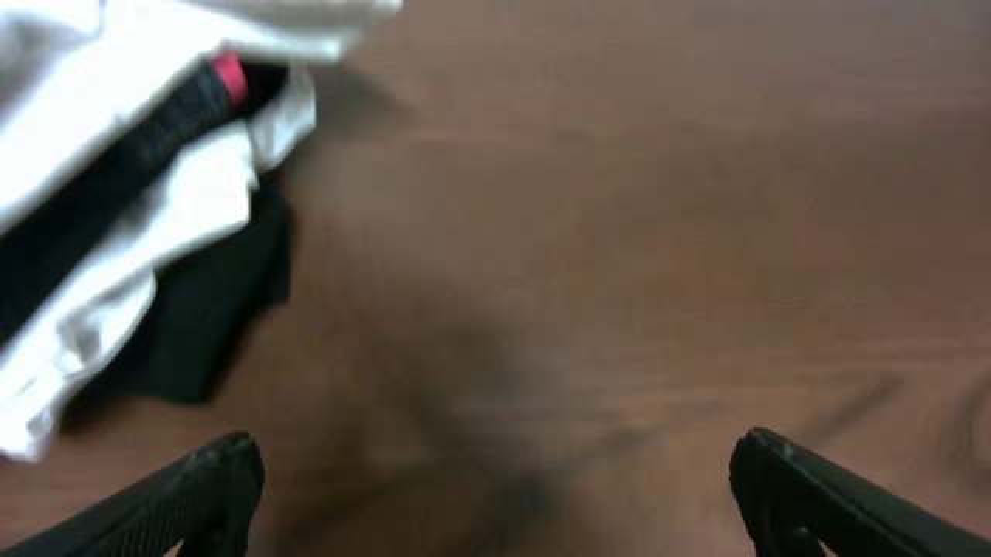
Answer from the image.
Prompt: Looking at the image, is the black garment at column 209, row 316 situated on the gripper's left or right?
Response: Left.

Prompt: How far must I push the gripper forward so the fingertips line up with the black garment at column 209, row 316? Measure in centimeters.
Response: 9.5cm.

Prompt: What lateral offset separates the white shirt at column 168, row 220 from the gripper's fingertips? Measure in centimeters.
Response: Left 11.0cm.

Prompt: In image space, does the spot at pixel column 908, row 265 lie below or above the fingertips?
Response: Above.

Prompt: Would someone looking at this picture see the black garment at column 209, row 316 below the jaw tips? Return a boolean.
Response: False.

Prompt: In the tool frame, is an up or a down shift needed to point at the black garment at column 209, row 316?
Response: Down.

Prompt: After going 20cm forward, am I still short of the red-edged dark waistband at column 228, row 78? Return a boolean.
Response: False

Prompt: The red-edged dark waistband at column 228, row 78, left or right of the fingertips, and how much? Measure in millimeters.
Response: Left 89mm.

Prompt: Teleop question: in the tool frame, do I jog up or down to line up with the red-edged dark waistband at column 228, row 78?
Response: Up.

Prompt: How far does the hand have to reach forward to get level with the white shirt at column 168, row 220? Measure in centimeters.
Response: 8.7cm.

